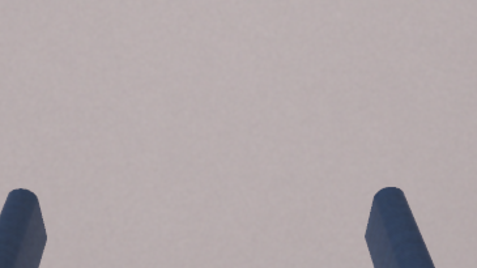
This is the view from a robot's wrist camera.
find the forward offset of the point at column 34, row 164 from the fingertips along the approach axis
Answer in cm. -> 10.2 cm
which way to nudge the arm for the point at column 34, row 164, left or right -> Left
